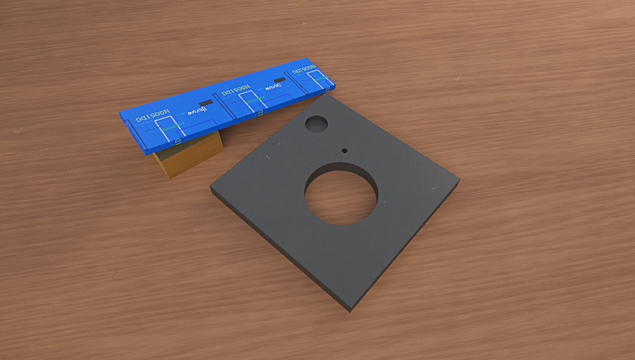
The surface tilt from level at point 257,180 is 0 deg.
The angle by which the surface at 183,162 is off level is 90 deg.
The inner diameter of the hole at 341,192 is 51 mm.
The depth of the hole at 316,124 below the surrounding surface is 5 mm.
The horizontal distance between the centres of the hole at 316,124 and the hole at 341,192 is 64 mm.
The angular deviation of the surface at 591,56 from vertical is 90 deg.
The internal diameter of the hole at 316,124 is 18 mm.
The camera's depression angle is 56 deg.
